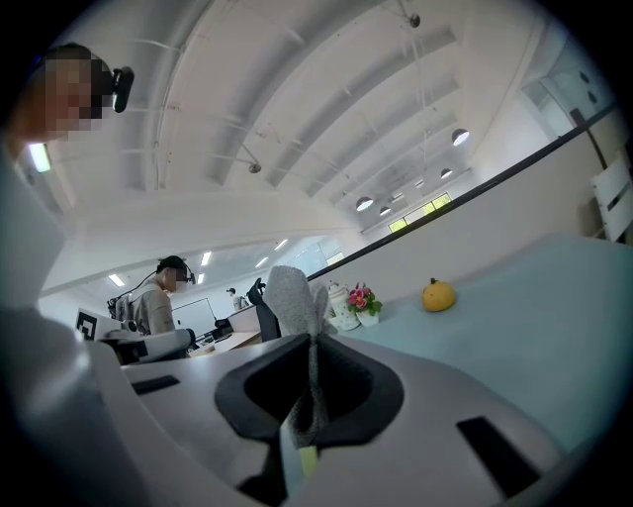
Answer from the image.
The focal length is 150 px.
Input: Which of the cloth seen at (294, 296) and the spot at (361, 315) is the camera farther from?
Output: spot at (361, 315)
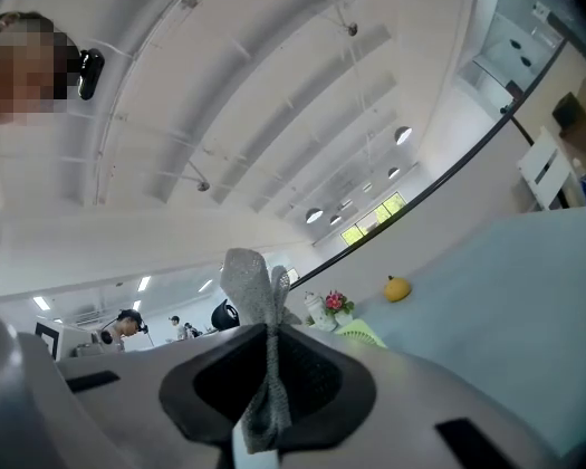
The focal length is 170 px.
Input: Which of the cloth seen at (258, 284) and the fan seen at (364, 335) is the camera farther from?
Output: fan
